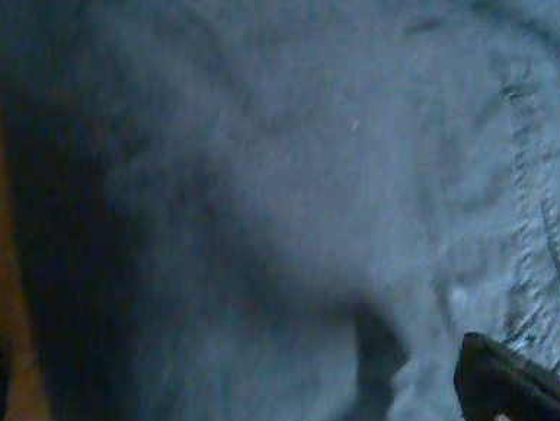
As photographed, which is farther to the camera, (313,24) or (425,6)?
(425,6)

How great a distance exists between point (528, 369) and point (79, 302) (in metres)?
0.09

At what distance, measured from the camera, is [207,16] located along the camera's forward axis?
0.394ft

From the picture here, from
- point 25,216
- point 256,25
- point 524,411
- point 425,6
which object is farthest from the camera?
point 425,6

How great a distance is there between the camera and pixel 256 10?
0.419 feet

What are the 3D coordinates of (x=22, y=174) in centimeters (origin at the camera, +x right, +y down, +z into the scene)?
(-5.8, -0.8, 10.1)

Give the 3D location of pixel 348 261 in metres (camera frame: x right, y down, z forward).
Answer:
(0.019, 0.014, 0.139)

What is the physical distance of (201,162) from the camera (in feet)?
0.38

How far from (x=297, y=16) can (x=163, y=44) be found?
0.140 ft

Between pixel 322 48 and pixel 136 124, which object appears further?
pixel 322 48

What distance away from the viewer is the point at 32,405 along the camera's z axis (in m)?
0.10

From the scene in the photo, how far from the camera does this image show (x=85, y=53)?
0.347 feet

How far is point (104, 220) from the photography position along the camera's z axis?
0.11 meters

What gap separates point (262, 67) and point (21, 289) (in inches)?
3.24

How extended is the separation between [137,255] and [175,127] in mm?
32

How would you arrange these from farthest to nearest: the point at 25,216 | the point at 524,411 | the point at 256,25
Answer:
the point at 256,25, the point at 25,216, the point at 524,411

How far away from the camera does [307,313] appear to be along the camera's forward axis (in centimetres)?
13.1

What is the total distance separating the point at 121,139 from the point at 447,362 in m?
0.12

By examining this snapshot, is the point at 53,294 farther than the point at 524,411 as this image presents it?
Yes

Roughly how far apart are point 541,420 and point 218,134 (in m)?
0.09

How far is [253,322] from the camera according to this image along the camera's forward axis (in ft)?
0.40

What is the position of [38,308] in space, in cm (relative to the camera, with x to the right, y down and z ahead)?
(-5.4, 2.2, 10.2)

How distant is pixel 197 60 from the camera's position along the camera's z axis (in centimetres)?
11.8
